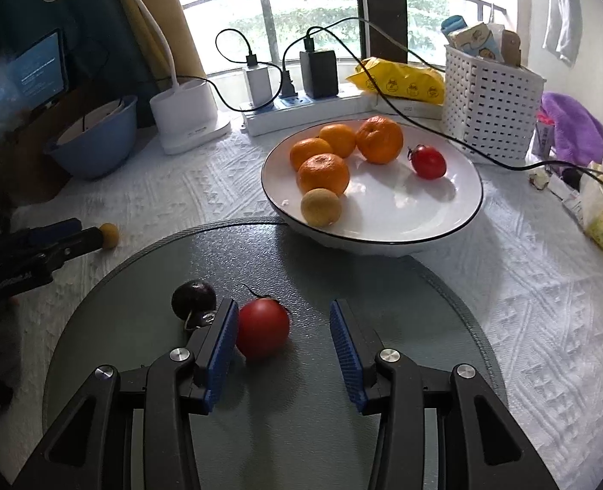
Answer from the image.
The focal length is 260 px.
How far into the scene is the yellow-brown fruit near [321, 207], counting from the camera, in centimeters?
16.9 centimeters.
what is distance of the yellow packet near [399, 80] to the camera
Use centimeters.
28.1 centimeters.
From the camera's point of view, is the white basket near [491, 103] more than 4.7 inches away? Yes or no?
Yes.
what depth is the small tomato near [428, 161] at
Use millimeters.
195 millimeters.
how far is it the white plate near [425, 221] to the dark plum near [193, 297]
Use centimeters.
16.1 centimeters.
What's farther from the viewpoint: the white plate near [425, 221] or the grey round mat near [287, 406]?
The white plate.
